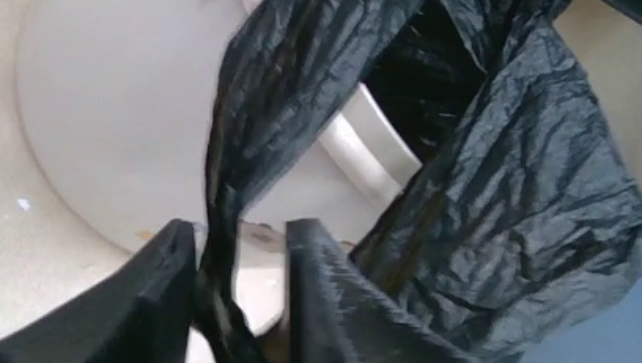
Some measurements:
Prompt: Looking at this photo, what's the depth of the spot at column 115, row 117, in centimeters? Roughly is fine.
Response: About 25 centimeters.

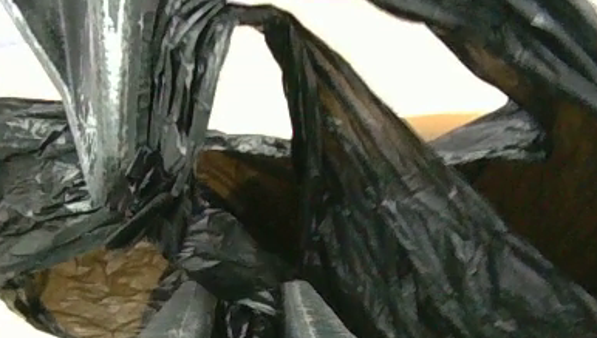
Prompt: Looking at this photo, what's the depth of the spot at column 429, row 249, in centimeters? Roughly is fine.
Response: About 14 centimeters.

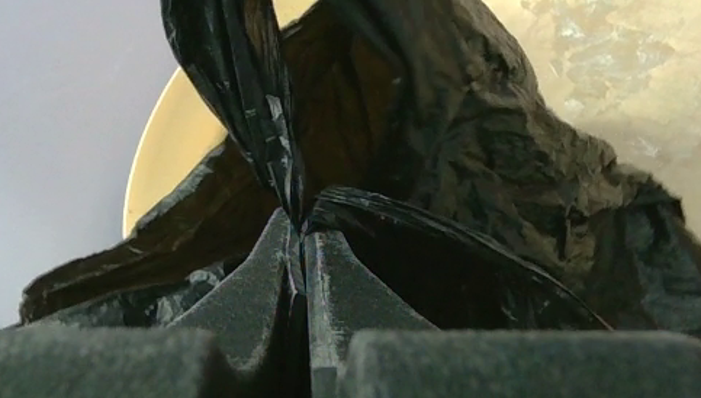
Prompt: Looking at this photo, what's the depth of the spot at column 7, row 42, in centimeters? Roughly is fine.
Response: About 73 centimeters.

